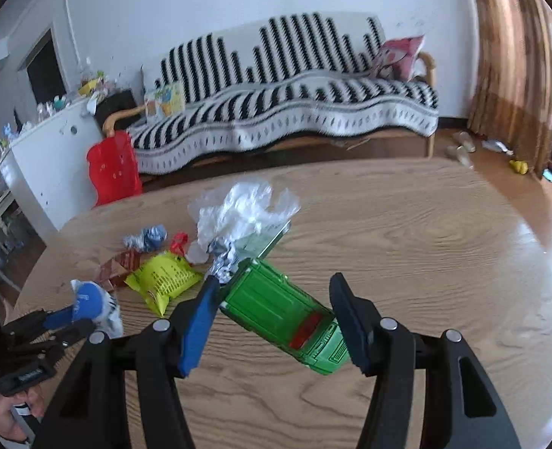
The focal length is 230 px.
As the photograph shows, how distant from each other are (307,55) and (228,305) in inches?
55.58

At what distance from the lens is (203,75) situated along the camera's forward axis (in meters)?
1.153

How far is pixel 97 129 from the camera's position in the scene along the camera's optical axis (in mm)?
1235

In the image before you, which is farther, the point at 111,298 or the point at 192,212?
the point at 192,212

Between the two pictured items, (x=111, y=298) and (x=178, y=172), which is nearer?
(x=111, y=298)

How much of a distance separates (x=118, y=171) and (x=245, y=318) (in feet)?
3.662

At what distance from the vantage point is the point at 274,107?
0.827 metres

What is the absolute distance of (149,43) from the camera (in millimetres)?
1080

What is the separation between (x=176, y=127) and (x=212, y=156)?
0.219m

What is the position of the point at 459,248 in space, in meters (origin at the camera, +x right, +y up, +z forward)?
(0.235, -0.032, 0.229)

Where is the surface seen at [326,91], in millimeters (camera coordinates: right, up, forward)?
(205, 534, 808)

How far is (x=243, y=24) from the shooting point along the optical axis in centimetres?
102.7

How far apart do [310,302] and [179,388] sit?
18.5cm

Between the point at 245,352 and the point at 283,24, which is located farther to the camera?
the point at 283,24

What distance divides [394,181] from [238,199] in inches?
10.20

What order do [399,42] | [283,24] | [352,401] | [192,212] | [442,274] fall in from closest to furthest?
[352,401] → [442,274] → [192,212] → [399,42] → [283,24]

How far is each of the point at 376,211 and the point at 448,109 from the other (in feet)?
6.210

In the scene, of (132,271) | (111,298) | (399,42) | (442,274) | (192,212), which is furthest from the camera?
(399,42)

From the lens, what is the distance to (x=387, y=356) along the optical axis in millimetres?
61

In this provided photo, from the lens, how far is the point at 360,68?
1.063 meters

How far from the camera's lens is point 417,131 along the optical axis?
815mm

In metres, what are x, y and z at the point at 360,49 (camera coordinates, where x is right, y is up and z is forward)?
(0.504, 1.034, 1.014)

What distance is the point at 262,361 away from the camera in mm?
194
